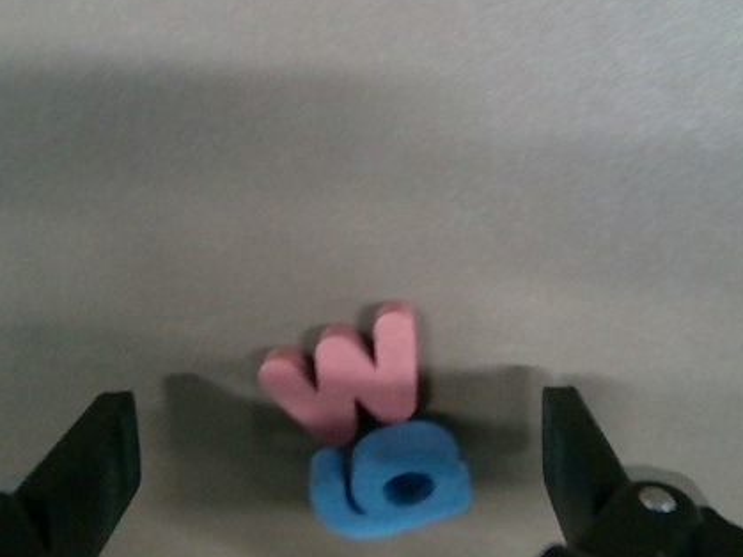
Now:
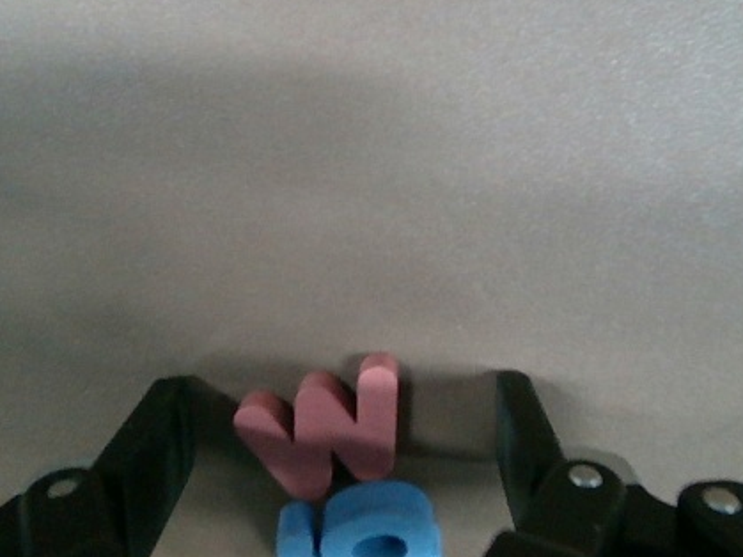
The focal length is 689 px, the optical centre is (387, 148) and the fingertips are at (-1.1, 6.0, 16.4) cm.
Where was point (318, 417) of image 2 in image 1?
[339, 366]
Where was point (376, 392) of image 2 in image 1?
[394, 338]
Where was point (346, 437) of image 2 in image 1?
[368, 382]
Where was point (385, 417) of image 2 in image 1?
[405, 361]
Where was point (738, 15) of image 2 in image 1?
out of view
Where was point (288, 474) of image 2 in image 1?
[314, 421]
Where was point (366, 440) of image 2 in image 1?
[387, 384]
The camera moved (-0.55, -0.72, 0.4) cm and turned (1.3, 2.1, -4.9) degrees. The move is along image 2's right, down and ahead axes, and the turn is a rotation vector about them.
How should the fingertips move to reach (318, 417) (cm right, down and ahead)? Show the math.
In image 1: (339, 366)
Lens distortion: small
Without the rotation = (339, 366) rotated by (-1.3, -2.1, 4.9) degrees = (294, 378)
Shift in y = 378 - 417 = -39 px
Pixels from centre = 378 - 148 = 230 px
Depth = (focal length * move down - pixels from centre * move ahead) / shift = (689 * (-0.72) - 230 * 0.4) / (-39) = (-496.08 - 92) / (-39) = -588.08 / (-39) = 15.1 cm
Right of the camera = (x - centre x) * depth / focal length = (318 - 387) * 15.1 / 689 = -1.5 cm
Down from the camera = (y - centre y) * depth / focal length = (417 - 148) * 15.1 / 689 = 5.9 cm
From the fingertips = (right, down, depth) - fingertips = (-1.5, 5.9, 15.1) - (-1.1, 6.0, 16.4) = (-0.4, -0.1, -1.3) cm
Between the fingers? yes
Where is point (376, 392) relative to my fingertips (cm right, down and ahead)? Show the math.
In image 1: (394, 338)
Lens distortion: small
Without the rotation = (394, 338) rotated by (-1.3, -2.1, 4.9) degrees = (352, 354)
Shift in y = 354 - 392 = -38 px
Pixels from centre = 354 - 148 = 206 px
Depth = (focal length * move down - pixels from centre * move ahead) / shift = (689 * (-0.72) - 206 * 0.4) / (-38) = (-496.08 - 82.4) / (-38) = -578.48 / (-38) = 15.2 cm
Right of the camera = (x - centre x) * depth / focal length = (376 - 387) * 15.2 / 689 = -0.2 cm
Down from the camera = (y - centre y) * depth / focal length = (392 - 148) * 15.2 / 689 = 5.4 cm
From the fingertips = (right, down, depth) - fingertips = (-0.2, 5.4, 15.2) - (-1.1, 6.0, 16.4) = (0.9, -0.6, -1.2) cm
Between the fingers? yes
